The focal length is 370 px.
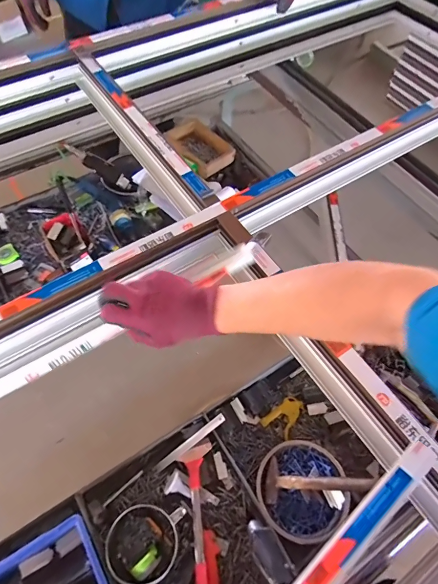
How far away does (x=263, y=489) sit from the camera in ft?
2.842

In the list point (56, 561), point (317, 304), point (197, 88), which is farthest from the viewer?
point (197, 88)

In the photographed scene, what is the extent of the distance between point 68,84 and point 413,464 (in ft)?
3.448

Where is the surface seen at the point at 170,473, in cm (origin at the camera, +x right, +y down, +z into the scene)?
(-11.7, 44.2, 89.9)

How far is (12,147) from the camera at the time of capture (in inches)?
46.84

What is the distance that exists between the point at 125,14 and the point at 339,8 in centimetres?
74.6

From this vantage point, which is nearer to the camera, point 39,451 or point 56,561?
point 56,561

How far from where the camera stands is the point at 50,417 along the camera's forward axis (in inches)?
50.70

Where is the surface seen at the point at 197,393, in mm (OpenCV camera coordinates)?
(-86, 403, 1469)

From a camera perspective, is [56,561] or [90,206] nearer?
[56,561]

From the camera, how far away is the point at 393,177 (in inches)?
39.97

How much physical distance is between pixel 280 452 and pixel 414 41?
2331mm

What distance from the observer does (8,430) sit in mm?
1194

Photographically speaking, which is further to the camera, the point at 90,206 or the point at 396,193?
the point at 90,206

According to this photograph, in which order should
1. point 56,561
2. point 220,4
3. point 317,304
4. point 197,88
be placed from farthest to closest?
point 197,88
point 220,4
point 56,561
point 317,304

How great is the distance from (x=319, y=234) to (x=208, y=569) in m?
0.987

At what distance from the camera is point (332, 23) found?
1.363 metres

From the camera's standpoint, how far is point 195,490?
0.859 meters

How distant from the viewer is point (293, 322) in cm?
45.5

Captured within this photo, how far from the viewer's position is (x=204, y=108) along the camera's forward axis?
1.502 metres

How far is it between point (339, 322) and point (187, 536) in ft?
2.218

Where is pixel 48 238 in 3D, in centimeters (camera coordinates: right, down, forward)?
(-52.0, -16.1, 112.4)

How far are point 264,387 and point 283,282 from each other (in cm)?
61.3
